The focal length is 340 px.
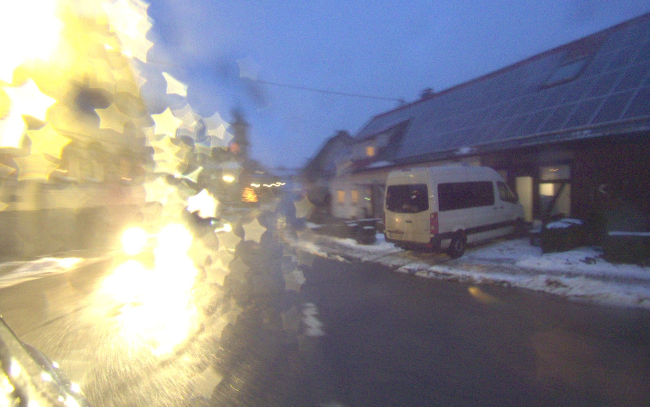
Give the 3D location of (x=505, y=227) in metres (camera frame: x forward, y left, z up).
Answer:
(11.32, -6.23, -0.82)

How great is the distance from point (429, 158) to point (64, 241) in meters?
15.6

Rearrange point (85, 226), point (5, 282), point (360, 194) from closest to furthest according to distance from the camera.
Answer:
point (5, 282)
point (85, 226)
point (360, 194)

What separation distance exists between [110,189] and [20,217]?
14.1 feet

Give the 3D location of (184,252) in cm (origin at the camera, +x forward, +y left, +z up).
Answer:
(1252, 503, -179)

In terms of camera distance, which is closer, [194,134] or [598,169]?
[598,169]

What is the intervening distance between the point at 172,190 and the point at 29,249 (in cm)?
3257

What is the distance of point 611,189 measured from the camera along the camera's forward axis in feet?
33.7

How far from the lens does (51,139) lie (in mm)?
11645

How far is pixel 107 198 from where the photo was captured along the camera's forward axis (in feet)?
48.4

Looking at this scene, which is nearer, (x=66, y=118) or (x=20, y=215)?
(x=20, y=215)

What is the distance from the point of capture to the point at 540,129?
11820mm

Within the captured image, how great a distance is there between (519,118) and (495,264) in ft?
22.4

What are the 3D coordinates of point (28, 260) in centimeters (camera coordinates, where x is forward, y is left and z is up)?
(994, 858, -168)

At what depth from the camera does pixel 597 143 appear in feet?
34.7

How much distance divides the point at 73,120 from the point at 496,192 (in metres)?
15.4

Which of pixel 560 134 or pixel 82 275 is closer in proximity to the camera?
pixel 82 275

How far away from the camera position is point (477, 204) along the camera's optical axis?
1029cm

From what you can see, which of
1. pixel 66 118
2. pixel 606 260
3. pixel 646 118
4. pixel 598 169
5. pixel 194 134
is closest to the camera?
pixel 606 260

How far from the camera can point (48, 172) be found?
1147 centimetres

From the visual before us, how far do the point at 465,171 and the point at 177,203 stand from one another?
128ft

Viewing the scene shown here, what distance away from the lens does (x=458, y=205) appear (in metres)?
9.64

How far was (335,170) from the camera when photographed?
25.7 metres
